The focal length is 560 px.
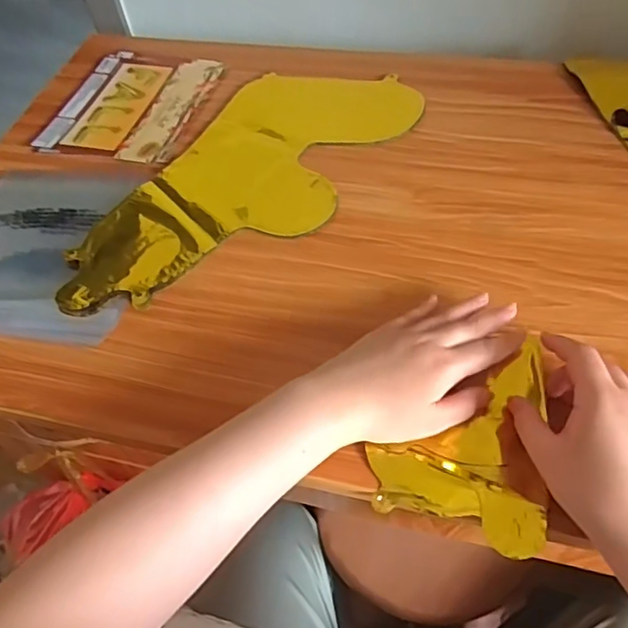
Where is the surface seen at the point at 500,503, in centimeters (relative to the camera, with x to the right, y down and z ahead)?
(12.7, 12.9, 38.0)

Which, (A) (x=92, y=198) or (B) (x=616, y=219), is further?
(A) (x=92, y=198)

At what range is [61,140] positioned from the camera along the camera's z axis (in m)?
0.64

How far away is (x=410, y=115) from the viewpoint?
2.032ft

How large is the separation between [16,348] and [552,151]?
54.5cm

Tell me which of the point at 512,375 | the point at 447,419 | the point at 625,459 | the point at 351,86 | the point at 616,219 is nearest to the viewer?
the point at 625,459

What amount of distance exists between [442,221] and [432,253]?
0.04 meters

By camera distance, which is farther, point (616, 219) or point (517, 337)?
point (616, 219)

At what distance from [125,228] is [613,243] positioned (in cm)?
45.7

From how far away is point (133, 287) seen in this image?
1.679 feet

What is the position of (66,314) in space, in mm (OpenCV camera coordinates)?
(-217, 0, 490)

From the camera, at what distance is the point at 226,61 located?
733 millimetres

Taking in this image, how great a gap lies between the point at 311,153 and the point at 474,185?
0.17 meters

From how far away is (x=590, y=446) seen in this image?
0.34 metres

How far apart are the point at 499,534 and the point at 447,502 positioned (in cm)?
3.8

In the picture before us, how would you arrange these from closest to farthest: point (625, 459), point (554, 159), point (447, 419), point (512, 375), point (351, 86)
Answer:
point (625, 459), point (447, 419), point (512, 375), point (554, 159), point (351, 86)

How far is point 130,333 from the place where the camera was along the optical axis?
491mm

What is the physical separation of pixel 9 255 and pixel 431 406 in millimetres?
421

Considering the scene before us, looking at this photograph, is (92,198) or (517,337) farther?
(92,198)

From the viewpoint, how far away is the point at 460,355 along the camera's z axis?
406mm

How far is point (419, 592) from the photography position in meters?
0.62

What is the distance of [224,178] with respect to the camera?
1.921 ft

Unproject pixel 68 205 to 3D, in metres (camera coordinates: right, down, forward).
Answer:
(-0.256, -0.114, 0.586)
